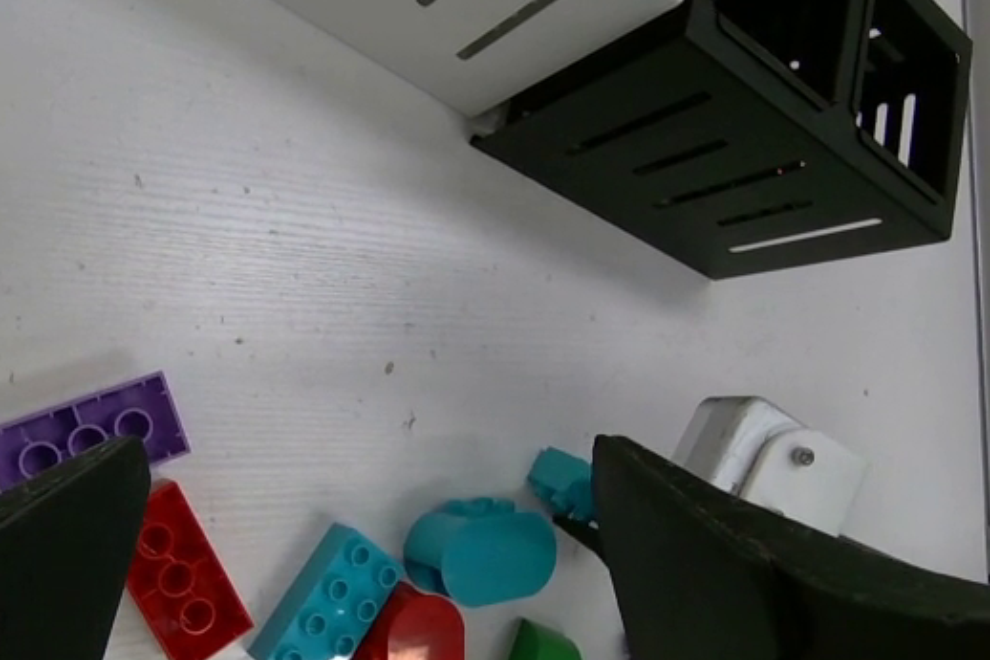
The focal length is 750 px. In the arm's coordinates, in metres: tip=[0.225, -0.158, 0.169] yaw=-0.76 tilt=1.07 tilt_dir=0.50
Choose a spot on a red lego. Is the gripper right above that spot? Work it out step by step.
Red lego: pixel (182, 590)
Where the gripper would land: (186, 450)
Gap right in the image ≈ 0.001 m
Gap up in the image ≈ -0.050 m
Image right, in the arm's axes = (cos(yaw), sin(yaw)) = (cos(-0.76), sin(-0.76)) = (0.725, -0.689)
Image up, in the arm's axes = (-sin(yaw), cos(yaw)) = (0.689, 0.725)
Move = gap right · image right + gap up · image up = 0.001 · (0.725, -0.689) + (-0.050) · (0.689, 0.725) = (-0.034, -0.037) m
New position = tip + move = (0.225, -0.158) + (-0.034, -0.037) = (0.191, -0.195) m
Length of the move = √((-0.034)² + (-0.037)²) = 0.050 m
Lined up (within 0.02 m)? 0.050 ≥ 0.02, so no
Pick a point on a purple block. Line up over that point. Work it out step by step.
Purple block: pixel (25, 446)
Where the gripper would land: (186, 450)
Gap right in the image ≈ -0.052 m
Gap up in the image ≈ 0.001 m
Image right, in the arm's axes = (cos(yaw), sin(yaw)) = (cos(-0.76), sin(-0.76)) = (0.725, -0.689)
Image up, in the arm's axes = (-sin(yaw), cos(yaw)) = (0.689, 0.725)
Move = gap right · image right + gap up · image up = -0.052 · (0.725, -0.689) + 0.001 · (0.689, 0.725) = (-0.037, 0.037) m
New position = tip + move = (0.225, -0.158) + (-0.037, 0.037) = (0.188, -0.121) m
Length of the move = √((-0.037)² + 0.037²) = 0.052 m
Lined up before the move (within 0.02 m)? 0.052 ≥ 0.02, so no
